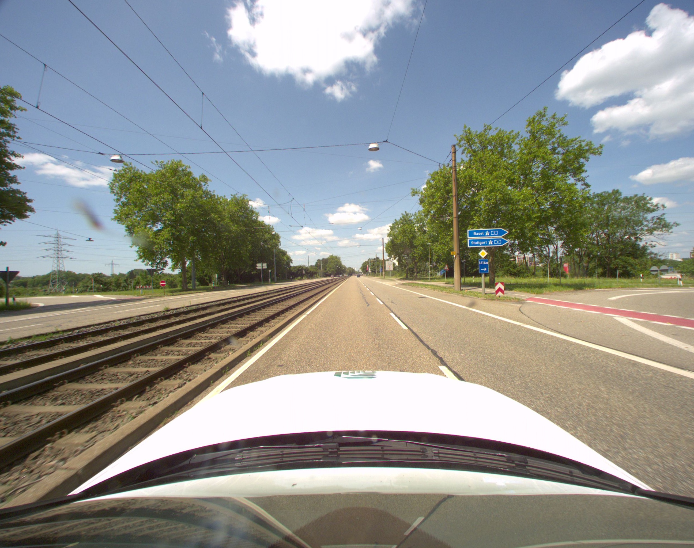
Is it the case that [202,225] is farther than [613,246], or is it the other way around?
[613,246]

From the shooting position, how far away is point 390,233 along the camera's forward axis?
171ft

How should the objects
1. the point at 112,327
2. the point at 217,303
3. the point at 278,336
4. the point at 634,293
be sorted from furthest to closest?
the point at 634,293, the point at 217,303, the point at 112,327, the point at 278,336

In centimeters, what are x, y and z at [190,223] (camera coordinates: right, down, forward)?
(-2052, -621, 3310)

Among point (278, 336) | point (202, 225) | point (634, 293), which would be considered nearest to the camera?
point (278, 336)

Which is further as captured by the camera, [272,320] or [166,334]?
[272,320]

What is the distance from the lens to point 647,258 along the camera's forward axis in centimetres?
3927

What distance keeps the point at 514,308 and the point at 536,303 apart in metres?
2.73

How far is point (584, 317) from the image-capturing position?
28.0 ft

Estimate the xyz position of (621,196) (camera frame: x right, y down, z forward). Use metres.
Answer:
(43.55, -12.21, 41.94)

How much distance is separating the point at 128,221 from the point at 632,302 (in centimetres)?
4611

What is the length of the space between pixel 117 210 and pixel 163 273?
30.1 ft

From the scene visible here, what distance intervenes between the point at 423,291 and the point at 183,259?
32.5 m

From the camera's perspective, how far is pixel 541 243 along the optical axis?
22.0 metres

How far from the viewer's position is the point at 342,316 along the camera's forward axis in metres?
9.29

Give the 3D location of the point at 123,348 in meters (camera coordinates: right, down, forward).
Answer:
(-5.09, 1.68, 5.79)

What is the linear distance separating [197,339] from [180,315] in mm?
5660

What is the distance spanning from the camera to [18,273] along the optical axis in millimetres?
21499

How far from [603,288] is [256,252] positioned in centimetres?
6332

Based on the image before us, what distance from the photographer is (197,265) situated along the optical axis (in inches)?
1719

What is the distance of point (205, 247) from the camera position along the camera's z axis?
39380 mm

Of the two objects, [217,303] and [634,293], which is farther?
[634,293]

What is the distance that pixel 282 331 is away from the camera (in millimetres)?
6912
